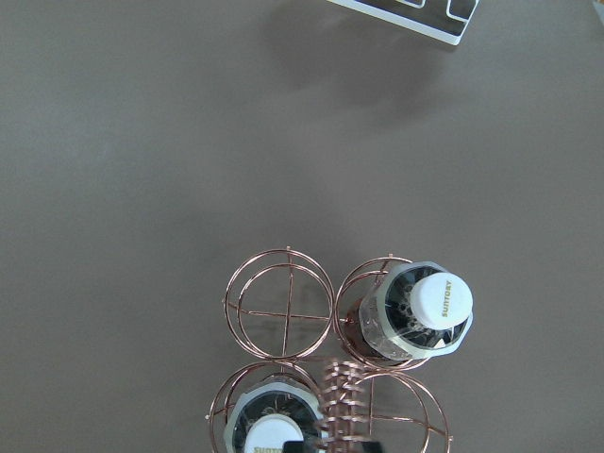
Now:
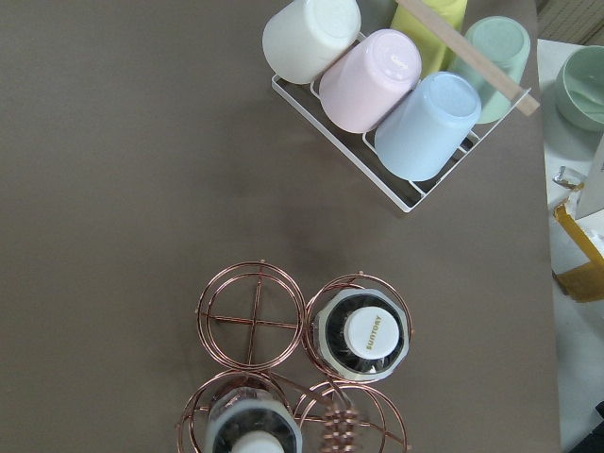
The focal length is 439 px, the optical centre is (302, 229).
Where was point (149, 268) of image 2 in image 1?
[234, 145]
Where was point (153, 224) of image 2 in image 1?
[223, 109]
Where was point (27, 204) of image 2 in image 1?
[114, 129]
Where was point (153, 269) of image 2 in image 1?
[238, 145]
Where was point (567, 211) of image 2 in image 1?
out of view
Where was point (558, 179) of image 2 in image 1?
out of view
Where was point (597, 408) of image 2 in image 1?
out of view
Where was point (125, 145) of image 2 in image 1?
[175, 56]
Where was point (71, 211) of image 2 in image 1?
[152, 123]
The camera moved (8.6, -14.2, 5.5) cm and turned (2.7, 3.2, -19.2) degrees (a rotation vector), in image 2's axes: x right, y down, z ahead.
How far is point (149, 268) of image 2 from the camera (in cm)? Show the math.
Match in image 1: (234, 145)
Lens distortion: small
Without the rotation = (234, 145) rotated by (-2.7, -3.2, 19.2) degrees = (238, 144)
Parallax in y = 144 − 268 = -124 px
Pixels from centre = 144 − 229 = -85 px
Depth = (focal length × move down − pixels from centre × move ahead) / parallax = (439 × (-14.2) − (-85) × 5.5) / (-124) = (-6233.8 − (-467.5)) / (-124) = -5766.3 / (-124) = 46.5 cm
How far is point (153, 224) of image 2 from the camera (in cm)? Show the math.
Match in image 1: (223, 109)
Lens distortion: small
Without the rotation = (223, 109) rotated by (-2.7, -3.2, 19.2) degrees = (240, 106)
Parallax in y = 106 − 224 = -118 px
Pixels from centre = 106 − 229 = -123 px
Depth = (focal length × move down − pixels from centre × move ahead) / parallax = (439 × (-14.2) − (-123) × 5.5) / (-118) = (-6233.8 − (-676.5)) / (-118) = -5557.3 / (-118) = 47.1 cm
